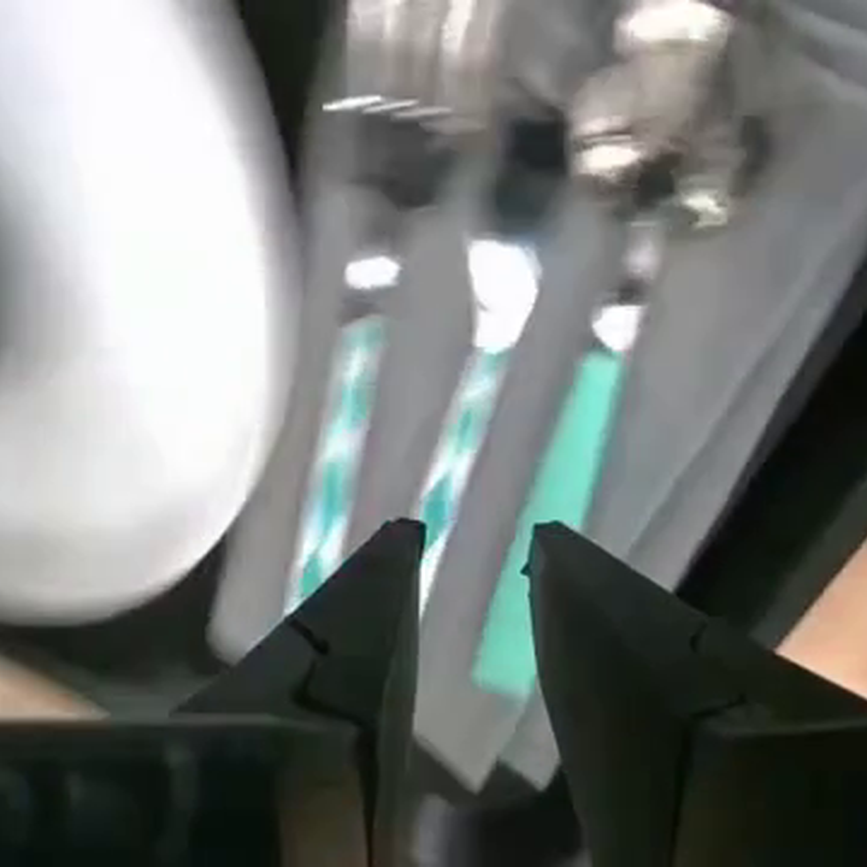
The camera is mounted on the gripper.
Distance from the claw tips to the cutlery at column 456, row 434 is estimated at 0.097m.
